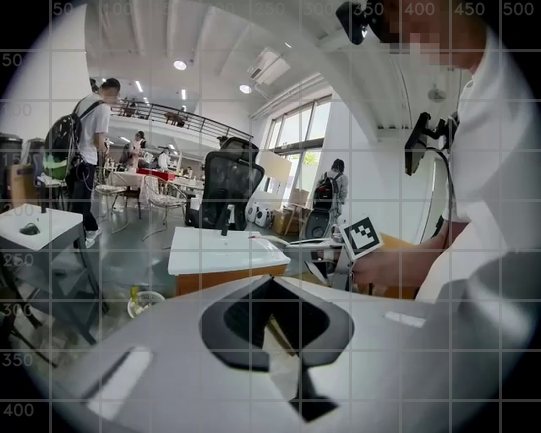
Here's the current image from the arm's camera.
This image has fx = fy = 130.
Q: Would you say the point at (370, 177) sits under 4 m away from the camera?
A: yes
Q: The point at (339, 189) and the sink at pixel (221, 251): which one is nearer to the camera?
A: the sink at pixel (221, 251)
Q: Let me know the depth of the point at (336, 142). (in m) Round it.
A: 2.5 m
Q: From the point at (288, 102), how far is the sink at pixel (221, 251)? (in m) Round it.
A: 5.8 m
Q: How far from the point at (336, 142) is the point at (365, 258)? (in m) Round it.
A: 3.2 m
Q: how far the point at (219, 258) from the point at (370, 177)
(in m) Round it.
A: 2.7 m
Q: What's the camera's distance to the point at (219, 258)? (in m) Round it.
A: 0.6 m
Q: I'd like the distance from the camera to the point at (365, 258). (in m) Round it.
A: 0.2 m
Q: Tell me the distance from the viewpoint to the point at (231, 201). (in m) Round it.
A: 1.0 m
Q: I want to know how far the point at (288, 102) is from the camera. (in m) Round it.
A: 4.0 m
